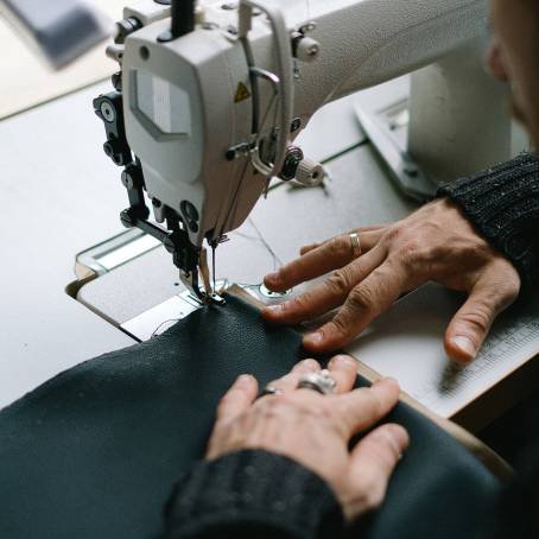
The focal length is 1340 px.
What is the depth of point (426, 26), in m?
0.887
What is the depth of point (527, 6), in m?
0.658
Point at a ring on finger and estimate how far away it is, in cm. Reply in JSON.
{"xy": [317, 382], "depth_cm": 75.8}
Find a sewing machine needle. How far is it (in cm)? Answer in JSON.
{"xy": [213, 265], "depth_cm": 86.4}
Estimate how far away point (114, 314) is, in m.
0.888
